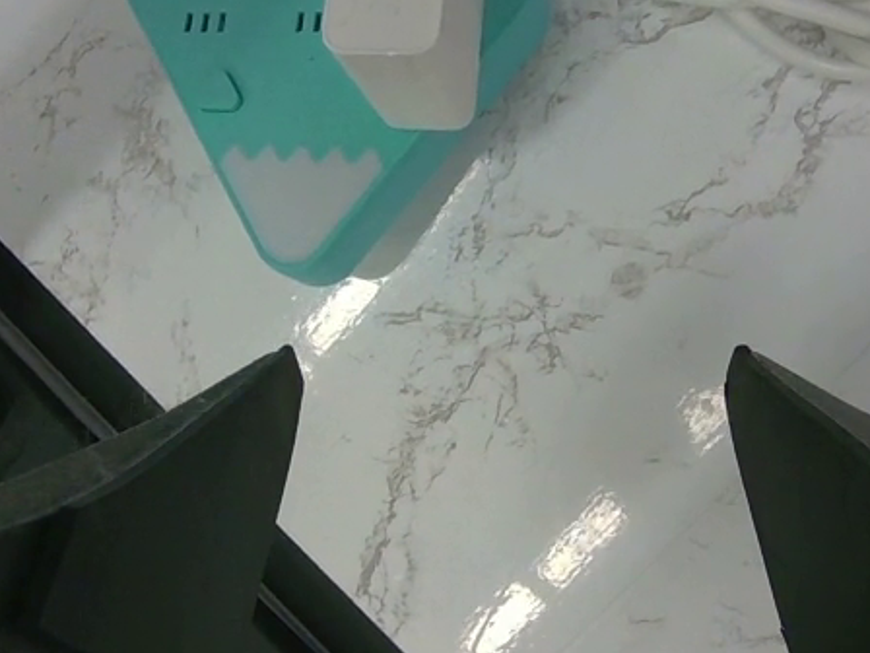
Operator: To approach the teal power strip from its side facing toward the gripper, should you come in from the left or right, in the camera's view?
a: right
b: left
Robot: a
Operator: To measure how far the teal power strip is from the gripper, holding the tape's zero end at the teal power strip, which way would the tape run as seen from the camera, right or left?
a: left
b: right
Robot: b
